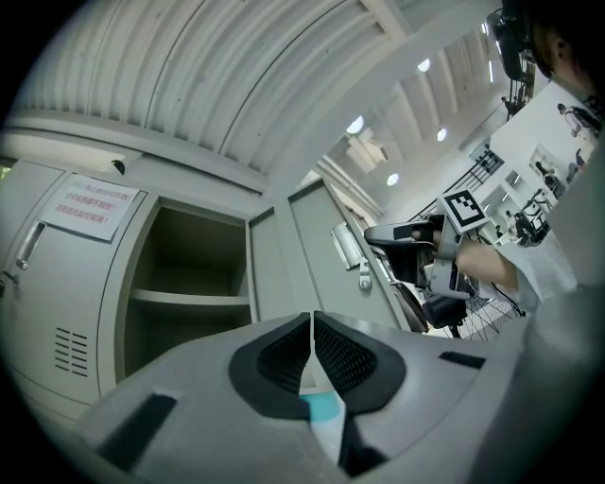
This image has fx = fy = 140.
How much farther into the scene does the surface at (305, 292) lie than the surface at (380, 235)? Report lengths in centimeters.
3.2 centimeters
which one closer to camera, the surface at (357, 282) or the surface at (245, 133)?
the surface at (357, 282)
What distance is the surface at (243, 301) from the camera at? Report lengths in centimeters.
31.4 centimeters
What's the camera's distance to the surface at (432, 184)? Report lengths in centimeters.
432.7 centimeters
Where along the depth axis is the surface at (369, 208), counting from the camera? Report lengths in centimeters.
563.3 centimeters
